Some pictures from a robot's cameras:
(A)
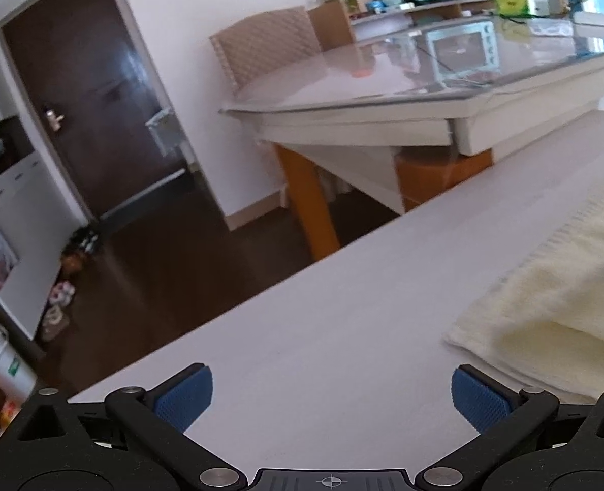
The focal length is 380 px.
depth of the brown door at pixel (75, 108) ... 263.8 cm
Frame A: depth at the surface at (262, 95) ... 61.9 cm
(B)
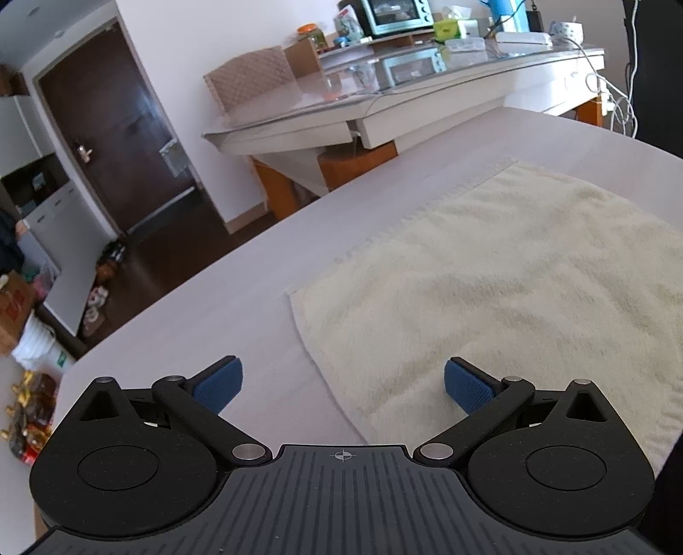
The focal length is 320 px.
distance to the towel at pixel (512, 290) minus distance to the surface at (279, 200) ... -85.0 cm
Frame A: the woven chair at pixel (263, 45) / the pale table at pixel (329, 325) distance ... 147.2 cm
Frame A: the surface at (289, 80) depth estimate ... 67.4 cm
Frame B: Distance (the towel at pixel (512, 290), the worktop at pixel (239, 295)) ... 22.4 cm
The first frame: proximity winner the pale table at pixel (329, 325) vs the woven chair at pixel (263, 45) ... The pale table
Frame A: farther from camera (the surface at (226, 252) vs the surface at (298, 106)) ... The surface at (226, 252)
